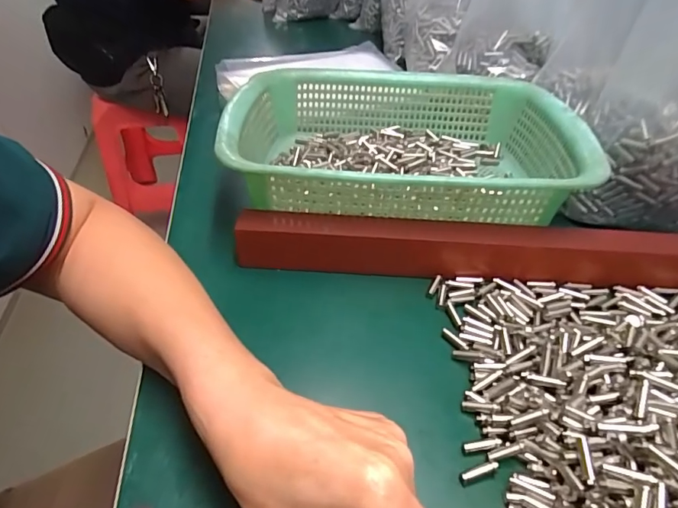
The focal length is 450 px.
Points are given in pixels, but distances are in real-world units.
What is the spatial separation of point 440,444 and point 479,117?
1.181ft

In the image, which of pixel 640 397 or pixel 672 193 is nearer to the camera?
pixel 640 397

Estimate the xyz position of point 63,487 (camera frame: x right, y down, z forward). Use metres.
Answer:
(-0.258, 0.219, 0.424)

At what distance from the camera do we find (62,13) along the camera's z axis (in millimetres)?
1068

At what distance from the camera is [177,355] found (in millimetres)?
219

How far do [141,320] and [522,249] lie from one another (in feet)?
0.849

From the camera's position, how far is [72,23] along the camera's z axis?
42.41 inches

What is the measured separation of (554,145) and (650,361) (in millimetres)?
212

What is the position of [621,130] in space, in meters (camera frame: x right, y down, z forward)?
(0.222, -0.097, 0.356)

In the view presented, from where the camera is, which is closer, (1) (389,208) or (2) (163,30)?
(1) (389,208)

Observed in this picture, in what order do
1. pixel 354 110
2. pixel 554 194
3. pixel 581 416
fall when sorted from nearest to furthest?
1. pixel 581 416
2. pixel 554 194
3. pixel 354 110

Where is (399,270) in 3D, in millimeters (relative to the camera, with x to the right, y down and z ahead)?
(47, 13, 350)

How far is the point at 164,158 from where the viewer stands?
1.763m

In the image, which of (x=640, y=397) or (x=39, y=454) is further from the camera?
(x=39, y=454)

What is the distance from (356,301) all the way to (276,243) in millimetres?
73

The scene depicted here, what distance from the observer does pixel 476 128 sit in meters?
0.494

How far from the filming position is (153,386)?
0.859ft

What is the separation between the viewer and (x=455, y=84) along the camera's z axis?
1.557ft

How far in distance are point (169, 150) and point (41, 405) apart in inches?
49.40

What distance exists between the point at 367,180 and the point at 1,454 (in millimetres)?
658

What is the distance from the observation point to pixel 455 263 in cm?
34.5

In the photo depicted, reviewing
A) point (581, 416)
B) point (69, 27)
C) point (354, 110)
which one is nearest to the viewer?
point (581, 416)

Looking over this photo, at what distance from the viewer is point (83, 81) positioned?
1.176 meters
